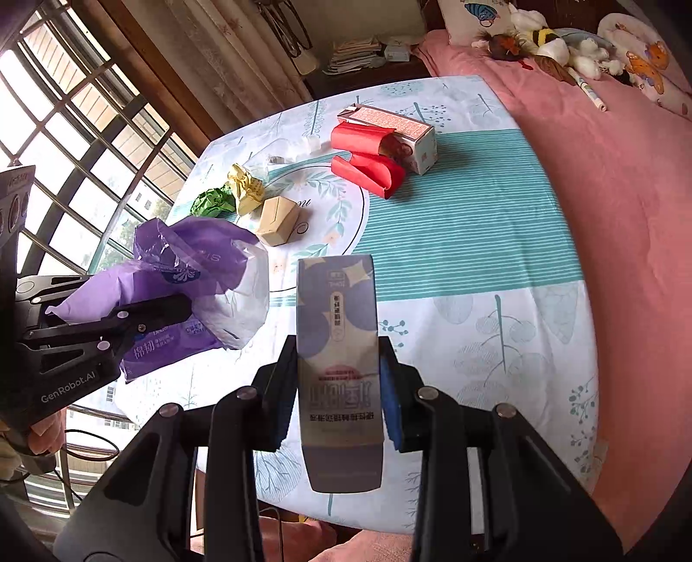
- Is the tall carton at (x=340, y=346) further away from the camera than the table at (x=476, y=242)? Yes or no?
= No.
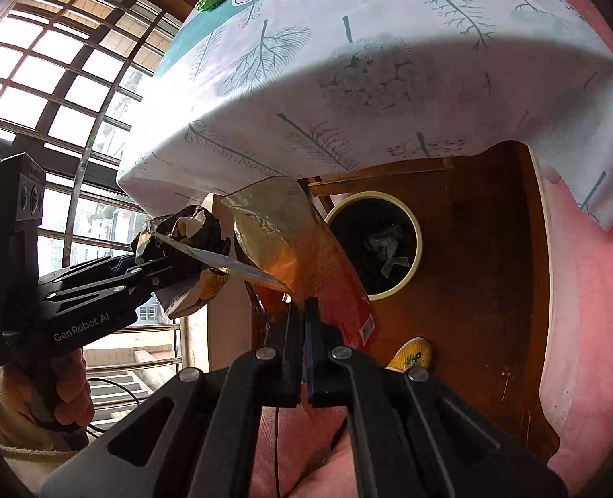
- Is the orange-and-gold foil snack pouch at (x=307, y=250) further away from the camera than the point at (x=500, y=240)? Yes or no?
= No.
